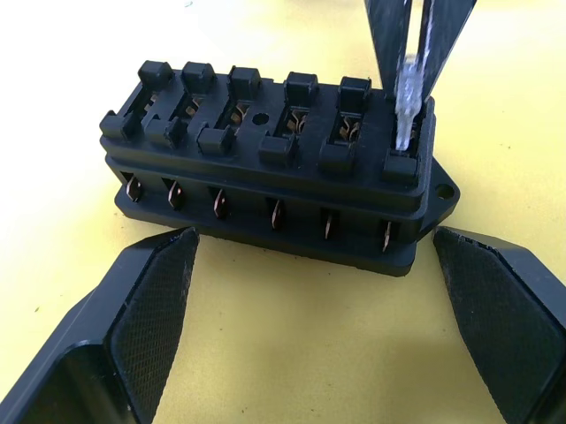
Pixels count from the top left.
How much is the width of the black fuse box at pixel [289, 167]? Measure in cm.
Somewhere near 5.0 cm.
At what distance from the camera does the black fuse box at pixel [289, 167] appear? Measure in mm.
Depth: 88 mm.
